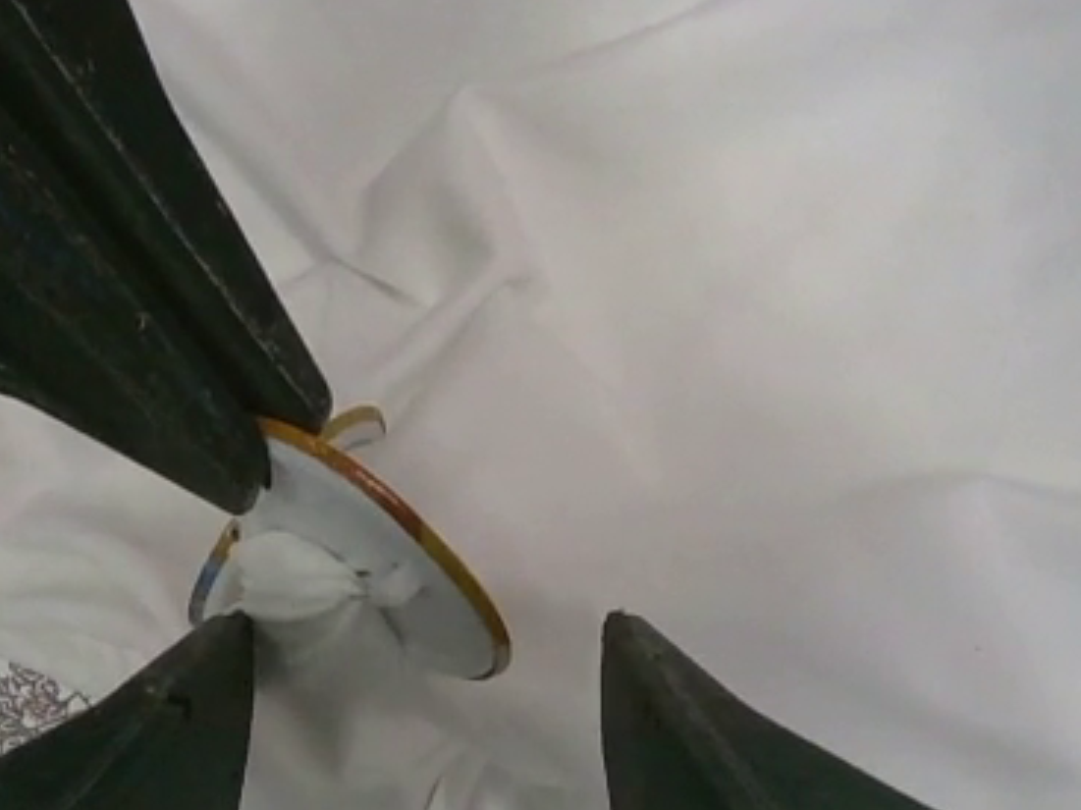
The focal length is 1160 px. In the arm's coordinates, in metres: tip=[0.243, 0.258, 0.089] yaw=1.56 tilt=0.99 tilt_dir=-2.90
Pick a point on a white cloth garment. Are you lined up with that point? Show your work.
White cloth garment: pixel (817, 187)
Going straight down, the gripper lands at: (423, 641)
Error right in the image ≈ 0.046 m
Error up in the image ≈ 0.078 m
Image right, in the arm's axes = (cos(yaw), sin(yaw)) = (cos(1.56), sin(1.56)) = (0.011, 1.000)
Image up, in the arm's axes = (-sin(yaw), cos(yaw)) = (-1.000, 0.011)
Move = error right × image right + error up × image up = 0.046 × (0.011, 1.000) + 0.078 × (-1.000, 0.011) = (-0.077, 0.047) m
Target = tip + move = (0.243, 0.258) + (-0.077, 0.047) = (0.166, 0.305) m
Length of the move = √((-0.077)² + 0.047²) = 0.090 m
Lined up (within 0.02 m)? 0.090 ≥ 0.02, so no
